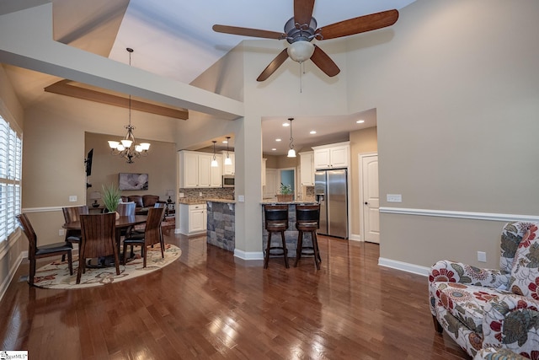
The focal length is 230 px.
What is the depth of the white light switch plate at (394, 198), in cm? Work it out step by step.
Opposite edges: (386, 198), (401, 198)
Actual size ≈ 24.5 cm
Size in pixels = 401 - 386 = 15 px
Depth = focal length * actual size / size in pixels = 230 * 24.5 / 15 = 375.7 cm
